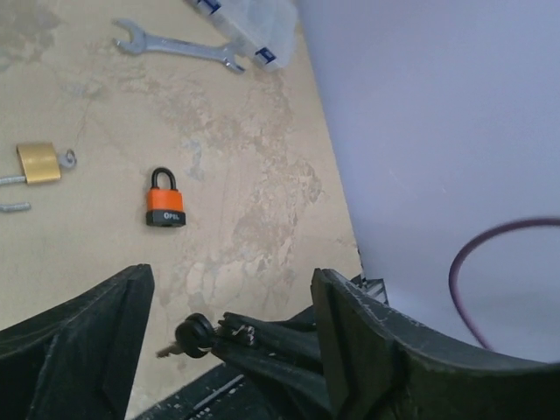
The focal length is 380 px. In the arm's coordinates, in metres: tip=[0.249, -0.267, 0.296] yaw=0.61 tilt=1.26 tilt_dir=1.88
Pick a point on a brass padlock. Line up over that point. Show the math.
Brass padlock: at (38, 164)
Spot straight below the gripper: (32, 305)
Gap right in the image ≈ -0.021 m
Gap up in the image ≈ 0.129 m
Image right, in the arm's axes = (cos(yaw), sin(yaw)) = (cos(0.61), sin(0.61)) = (0.820, 0.573)
Image up, in the arm's axes = (-sin(yaw), cos(yaw)) = (-0.573, 0.820)
Move = gap right × image right + gap up × image up = -0.021 × (0.820, 0.573) + 0.129 × (-0.573, 0.820) = (-0.091, 0.094) m
Goal = tip + move = (0.249, -0.267) + (-0.091, 0.094) = (0.158, -0.173) m
Distance to move = √((-0.091)² + 0.094²) = 0.131 m
Lined up before the move (within 0.02 m)? 0.131 ≥ 0.02, so no
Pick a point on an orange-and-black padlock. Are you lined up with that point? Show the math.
Orange-and-black padlock: at (164, 207)
Spot straight below the gripper: (32, 305)
Gap right in the image ≈ 0.116 m
Gap up in the image ≈ 0.115 m
Image right, in the arm's axes = (cos(yaw), sin(yaw)) = (cos(0.61), sin(0.61)) = (0.820, 0.573)
Image up, in the arm's axes = (-sin(yaw), cos(yaw)) = (-0.573, 0.820)
Move = gap right × image right + gap up × image up = 0.116 × (0.820, 0.573) + 0.115 × (-0.573, 0.820) = (0.029, 0.161) m
Goal = tip + move = (0.249, -0.267) + (0.029, 0.161) = (0.278, -0.106) m
Distance to move = √(0.029² + 0.161²) = 0.164 m
Lined up (within 0.02 m)? 0.164 ≥ 0.02, so no
